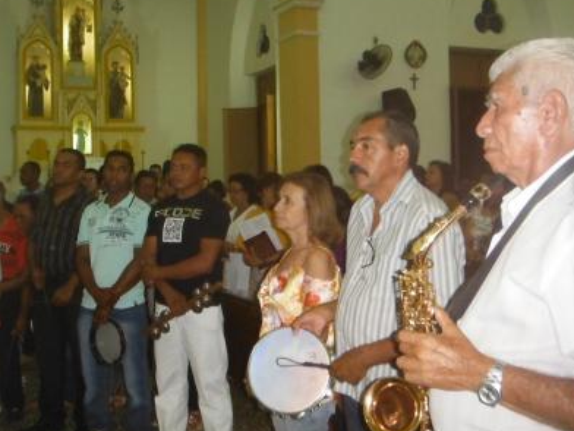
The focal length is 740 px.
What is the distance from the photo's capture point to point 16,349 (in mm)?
5116

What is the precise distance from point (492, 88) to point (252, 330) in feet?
12.0

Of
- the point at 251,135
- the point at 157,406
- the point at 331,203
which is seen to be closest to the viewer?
the point at 331,203

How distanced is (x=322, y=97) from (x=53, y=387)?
14.6ft

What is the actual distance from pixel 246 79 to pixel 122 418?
8767mm

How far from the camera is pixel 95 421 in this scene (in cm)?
439

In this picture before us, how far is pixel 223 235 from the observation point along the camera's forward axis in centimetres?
400

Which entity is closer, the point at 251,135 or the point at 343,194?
the point at 343,194

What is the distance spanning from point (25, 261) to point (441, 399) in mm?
3760

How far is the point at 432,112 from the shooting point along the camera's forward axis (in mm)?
8605

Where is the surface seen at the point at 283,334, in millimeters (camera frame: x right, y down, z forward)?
(-15, 443, 2758)

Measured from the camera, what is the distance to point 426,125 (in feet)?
28.2

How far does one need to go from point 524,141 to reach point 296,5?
653 centimetres

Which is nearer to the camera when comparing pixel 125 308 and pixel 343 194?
pixel 125 308

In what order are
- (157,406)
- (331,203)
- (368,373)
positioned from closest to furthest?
1. (368,373)
2. (331,203)
3. (157,406)

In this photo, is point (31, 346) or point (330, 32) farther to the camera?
point (330, 32)

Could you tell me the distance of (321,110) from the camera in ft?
26.4

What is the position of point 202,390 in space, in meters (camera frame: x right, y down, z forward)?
(-0.44, 0.92, 3.89)

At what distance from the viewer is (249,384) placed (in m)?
2.70

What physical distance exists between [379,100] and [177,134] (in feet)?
21.7

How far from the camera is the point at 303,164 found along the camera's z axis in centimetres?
799

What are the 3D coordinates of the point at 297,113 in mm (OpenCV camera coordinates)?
(117, -1104, 7963)

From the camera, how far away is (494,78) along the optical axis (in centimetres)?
182
